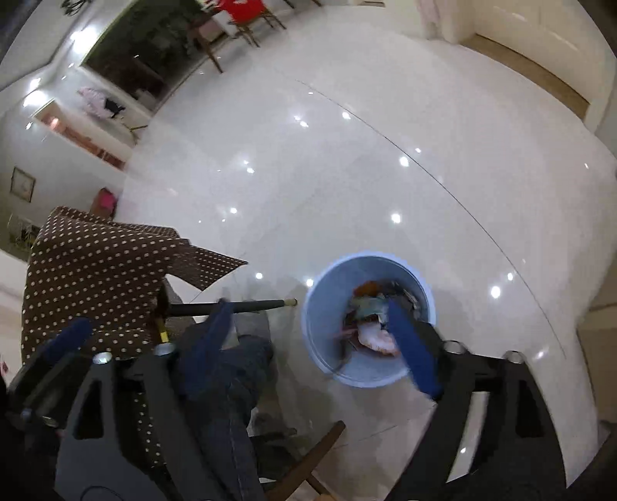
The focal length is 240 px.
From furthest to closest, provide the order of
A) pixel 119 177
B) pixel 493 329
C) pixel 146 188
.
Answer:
pixel 119 177 → pixel 146 188 → pixel 493 329

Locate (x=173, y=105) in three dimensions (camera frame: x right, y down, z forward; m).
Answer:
(-1.986, -1.938, 2.664)

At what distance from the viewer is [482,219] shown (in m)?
0.562

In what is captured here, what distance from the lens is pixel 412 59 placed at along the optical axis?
883 mm

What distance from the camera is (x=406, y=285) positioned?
506mm

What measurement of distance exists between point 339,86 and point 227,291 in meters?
1.120

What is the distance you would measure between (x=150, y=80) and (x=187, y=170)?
13.403 feet

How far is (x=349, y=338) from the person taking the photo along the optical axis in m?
0.536

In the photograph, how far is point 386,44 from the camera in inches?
39.95

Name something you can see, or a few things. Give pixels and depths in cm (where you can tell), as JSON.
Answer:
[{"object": "teal wrapper", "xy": [368, 306], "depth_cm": 53.8}, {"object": "bin", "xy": [320, 305], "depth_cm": 47.7}, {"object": "wooden chair leg", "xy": [309, 455]}]

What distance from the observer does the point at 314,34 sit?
146.2 cm

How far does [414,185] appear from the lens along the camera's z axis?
27.56 inches

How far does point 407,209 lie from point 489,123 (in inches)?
19.70

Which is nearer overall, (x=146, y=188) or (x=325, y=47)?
(x=325, y=47)

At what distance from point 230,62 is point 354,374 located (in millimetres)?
3111

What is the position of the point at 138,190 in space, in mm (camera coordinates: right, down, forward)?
(-1835, -509, 2038)

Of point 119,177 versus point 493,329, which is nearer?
point 493,329

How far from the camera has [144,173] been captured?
2.139 meters
